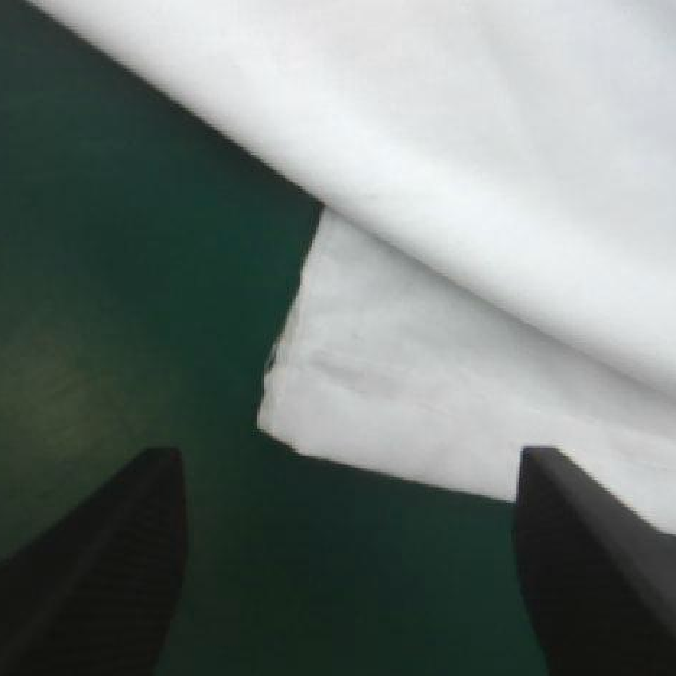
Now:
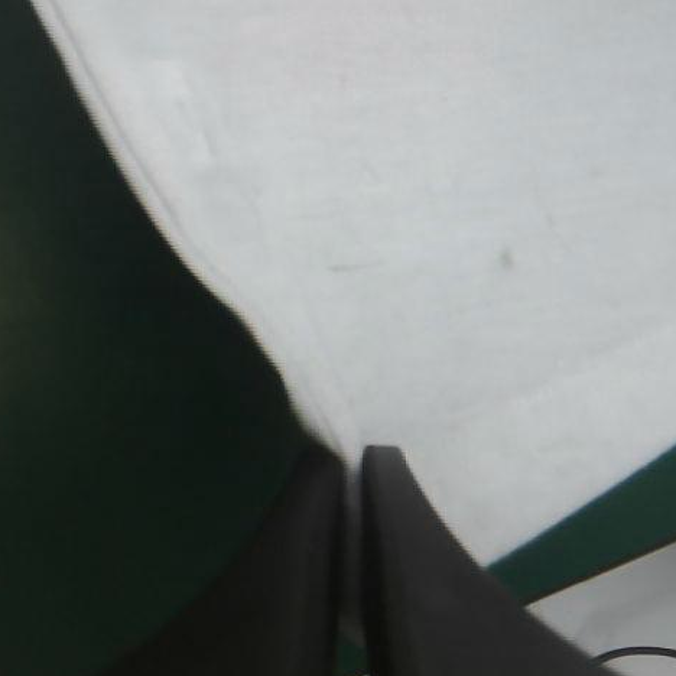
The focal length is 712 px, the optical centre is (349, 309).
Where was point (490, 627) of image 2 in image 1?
on the gripper
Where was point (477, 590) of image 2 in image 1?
on the gripper
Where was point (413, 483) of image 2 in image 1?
on the gripper
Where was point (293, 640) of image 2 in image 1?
on the gripper
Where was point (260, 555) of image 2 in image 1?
on the gripper
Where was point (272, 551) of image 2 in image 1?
on the gripper
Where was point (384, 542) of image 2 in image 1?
on the gripper
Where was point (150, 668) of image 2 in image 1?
on the gripper
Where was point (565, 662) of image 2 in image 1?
on the gripper
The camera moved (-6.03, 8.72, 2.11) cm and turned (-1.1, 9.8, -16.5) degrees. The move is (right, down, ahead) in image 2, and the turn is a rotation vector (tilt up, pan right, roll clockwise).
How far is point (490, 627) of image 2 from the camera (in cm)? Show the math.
Match in image 1: it moves with the camera, so can't triangulate
Depth ≈ 6.8 cm
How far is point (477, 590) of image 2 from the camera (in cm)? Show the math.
Match in image 1: it moves with the camera, so can't triangulate
Depth ≈ 7.6 cm
